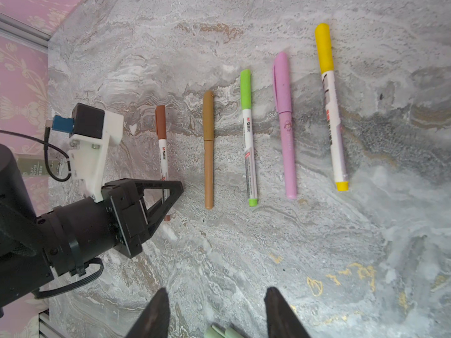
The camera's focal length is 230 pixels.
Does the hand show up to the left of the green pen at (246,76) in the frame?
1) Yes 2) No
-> 1
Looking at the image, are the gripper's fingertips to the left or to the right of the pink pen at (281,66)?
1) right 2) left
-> 2
